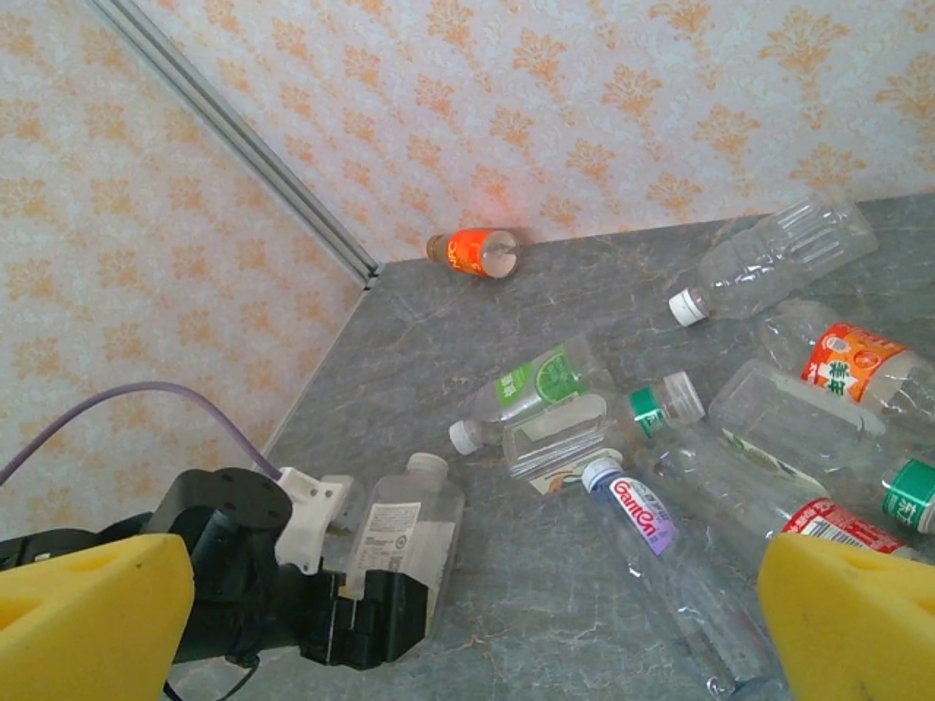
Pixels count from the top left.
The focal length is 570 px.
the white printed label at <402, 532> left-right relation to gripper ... left
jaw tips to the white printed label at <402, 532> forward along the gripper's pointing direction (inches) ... 11.8
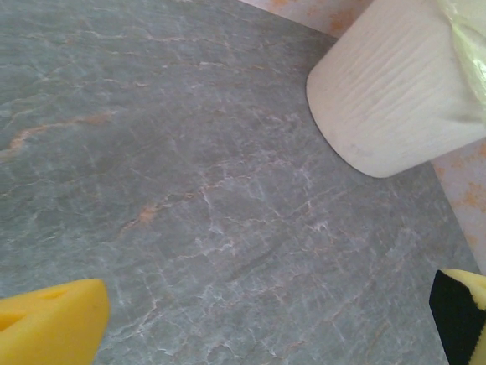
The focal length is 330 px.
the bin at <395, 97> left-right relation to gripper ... right
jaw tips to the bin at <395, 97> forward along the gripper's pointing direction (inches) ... 12.4
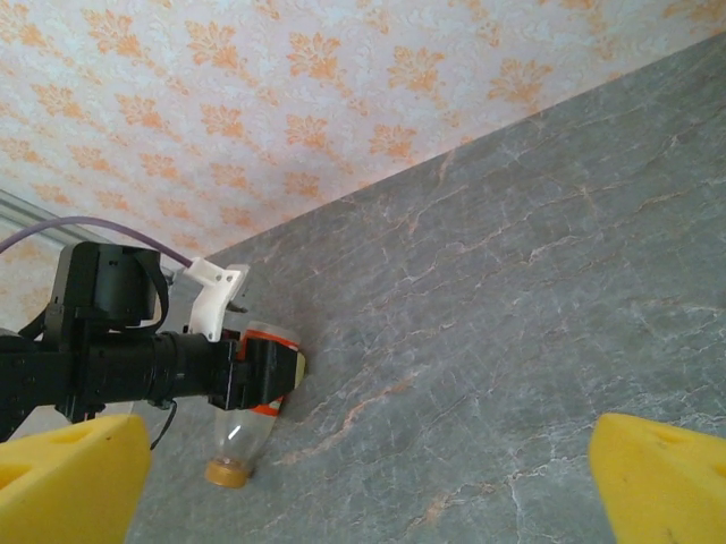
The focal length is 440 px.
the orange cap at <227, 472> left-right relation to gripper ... left
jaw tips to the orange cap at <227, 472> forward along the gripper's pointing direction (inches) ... 9.2
